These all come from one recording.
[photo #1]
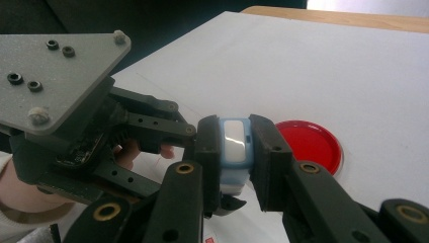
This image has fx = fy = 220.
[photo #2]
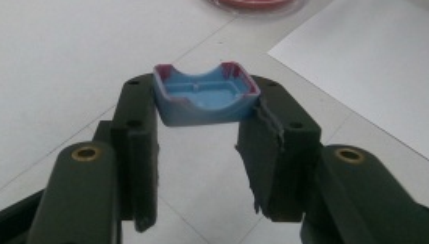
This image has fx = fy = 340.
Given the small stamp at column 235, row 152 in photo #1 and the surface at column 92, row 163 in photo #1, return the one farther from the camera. The surface at column 92, row 163 in photo #1 is more distant.
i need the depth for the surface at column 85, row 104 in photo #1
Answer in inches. Close to 4.2in.
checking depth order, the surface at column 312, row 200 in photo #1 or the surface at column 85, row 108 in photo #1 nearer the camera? The surface at column 312, row 200 in photo #1 is closer.
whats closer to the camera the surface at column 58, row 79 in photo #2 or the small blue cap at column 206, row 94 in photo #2 The small blue cap at column 206, row 94 in photo #2 is nearer.
